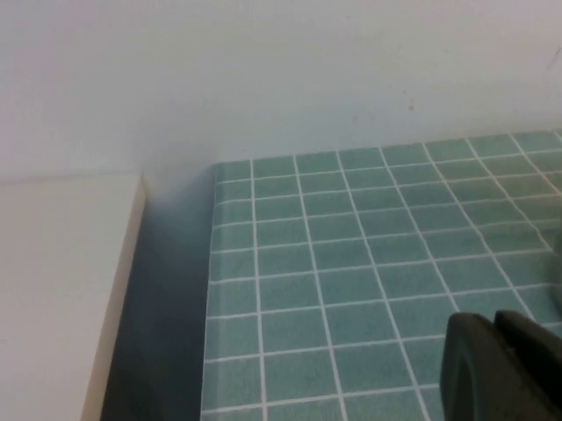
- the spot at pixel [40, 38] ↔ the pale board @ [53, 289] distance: 238 mm
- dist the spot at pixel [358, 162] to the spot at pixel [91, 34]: 294 mm
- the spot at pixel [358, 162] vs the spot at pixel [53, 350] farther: the spot at pixel [358, 162]
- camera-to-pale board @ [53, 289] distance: 446 mm
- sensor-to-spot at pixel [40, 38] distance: 501 mm
